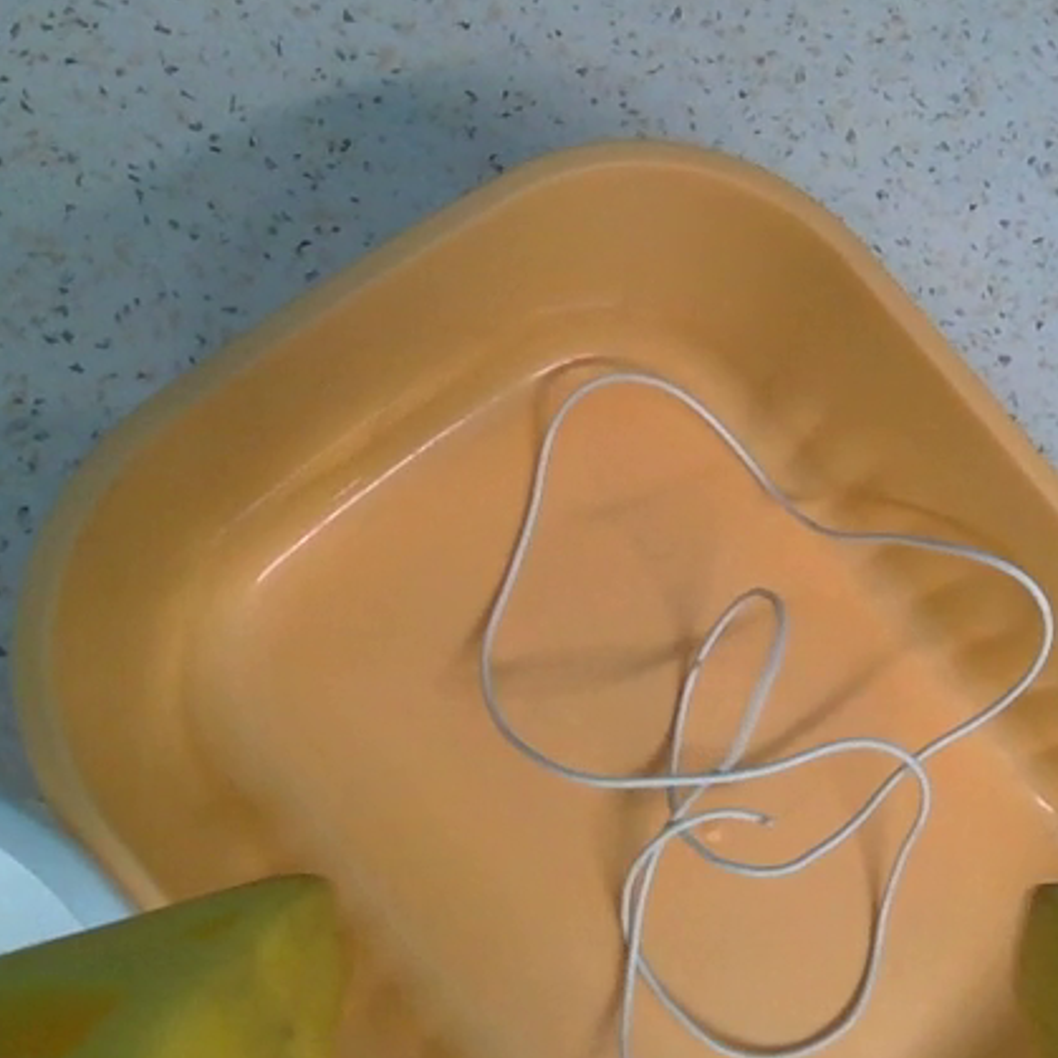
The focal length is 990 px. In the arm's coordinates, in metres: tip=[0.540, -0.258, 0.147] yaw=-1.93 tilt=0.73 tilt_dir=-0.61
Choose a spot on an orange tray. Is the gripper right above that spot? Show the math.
Orange tray: at (185, 602)
Where the gripper would land: (553, 858)
Offset right in the image ≈ -0.073 m
Offset up in the image ≈ 0.047 m
Image right, in the arm's axes = (cos(yaw), sin(yaw)) = (cos(-1.93), sin(-1.93)) = (-0.352, -0.936)
Image up, in the arm's axes = (-sin(yaw), cos(yaw)) = (0.936, -0.352)
Move = offset right × image right + offset up × image up = -0.073 × (-0.352, -0.936) + 0.047 × (0.936, -0.352) = (0.070, 0.052) m
Goal = tip + move = (0.540, -0.258) + (0.070, 0.052) = (0.610, -0.206) m
Length of the move = √(0.070² + 0.052²) = 0.087 m
Lined up (within 0.02 m)? 0.087 ≥ 0.02, so no
